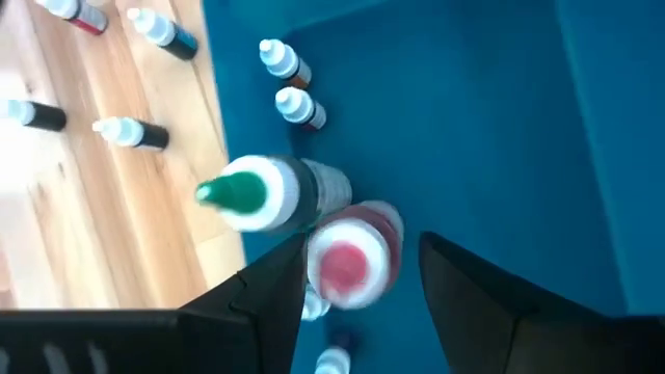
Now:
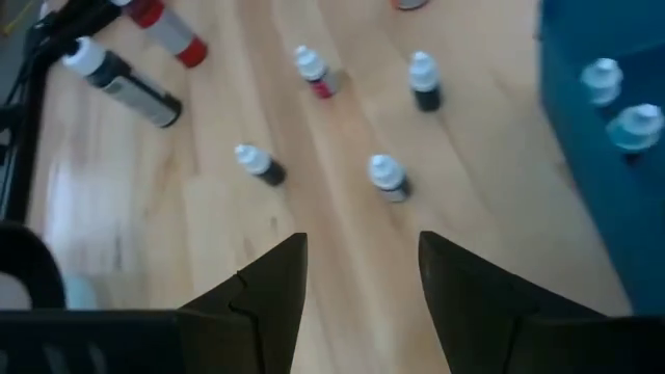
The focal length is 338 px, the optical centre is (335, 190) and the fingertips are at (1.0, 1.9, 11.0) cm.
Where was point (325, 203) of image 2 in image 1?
[102, 150]
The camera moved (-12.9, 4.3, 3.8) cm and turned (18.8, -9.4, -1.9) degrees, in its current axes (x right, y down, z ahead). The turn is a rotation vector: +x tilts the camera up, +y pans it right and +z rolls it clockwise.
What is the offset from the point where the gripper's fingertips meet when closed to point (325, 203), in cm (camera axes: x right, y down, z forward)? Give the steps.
Match in image 1: (102, 150)
Lens distortion: small
Without the rotation = (102, 150) rotated by (-18.8, 9.4, 1.9) degrees = (174, 255)
Disparity in x = 174 - 325 = -151 px
Pixels from centre = 174 - 335 = -161 px
Depth = (focal length × move right - pixels from centre × move ahead) / disparity = (338 × (-12.9) - (-161) × 3.8) / (-151) = (-4360.2 - (-611.8)) / (-151) = -3748.4 / (-151) = 24.8 cm
Right of the camera = (x - centre x) × depth / focal length = (325 - 335) × 24.8 / 338 = -0.7 cm
Down from the camera = (y - centre y) × depth / focal length = (203 - 190) × 24.8 / 338 = 1.0 cm
From the fingertips = (right, down, depth) - fingertips = (-0.7, 1.0, 24.8) - (1.0, 1.9, 11.0) = (-1.7, -0.9, 13.8) cm
Between the fingers? no
